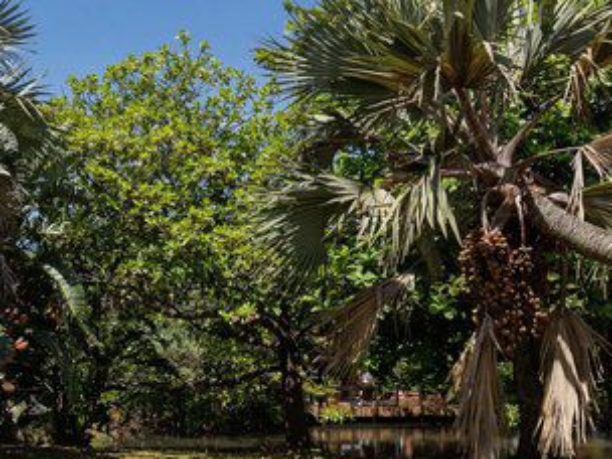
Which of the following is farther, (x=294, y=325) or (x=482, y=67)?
(x=294, y=325)

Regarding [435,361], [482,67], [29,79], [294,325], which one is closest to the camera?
[482,67]

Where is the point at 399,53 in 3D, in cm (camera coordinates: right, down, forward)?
(78, -158, 665)

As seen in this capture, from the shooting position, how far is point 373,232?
22.2 feet

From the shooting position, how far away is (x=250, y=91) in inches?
636

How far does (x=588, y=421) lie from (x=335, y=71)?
392 cm

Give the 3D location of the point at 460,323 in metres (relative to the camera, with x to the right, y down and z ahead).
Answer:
(2.72, 1.74, 13.73)

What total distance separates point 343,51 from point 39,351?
10.1m

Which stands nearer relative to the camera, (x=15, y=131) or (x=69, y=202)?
(x=15, y=131)

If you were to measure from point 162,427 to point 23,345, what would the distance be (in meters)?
7.99

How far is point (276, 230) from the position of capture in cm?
774

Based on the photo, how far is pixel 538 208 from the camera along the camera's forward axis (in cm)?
656

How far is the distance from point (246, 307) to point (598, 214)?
7992 mm

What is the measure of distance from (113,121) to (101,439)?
9494 mm

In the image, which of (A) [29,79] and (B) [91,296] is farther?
(B) [91,296]

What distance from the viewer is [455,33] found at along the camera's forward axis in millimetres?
6293

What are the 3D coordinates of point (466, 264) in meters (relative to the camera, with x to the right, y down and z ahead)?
(1.35, 0.32, 6.59)

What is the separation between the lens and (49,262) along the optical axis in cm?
1278

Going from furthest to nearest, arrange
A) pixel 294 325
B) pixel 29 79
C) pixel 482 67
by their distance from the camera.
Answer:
pixel 294 325 > pixel 29 79 > pixel 482 67

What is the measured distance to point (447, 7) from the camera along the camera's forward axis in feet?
20.4

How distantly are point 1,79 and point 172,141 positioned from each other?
680cm

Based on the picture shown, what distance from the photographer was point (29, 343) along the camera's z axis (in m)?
13.6

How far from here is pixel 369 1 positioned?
6644 mm
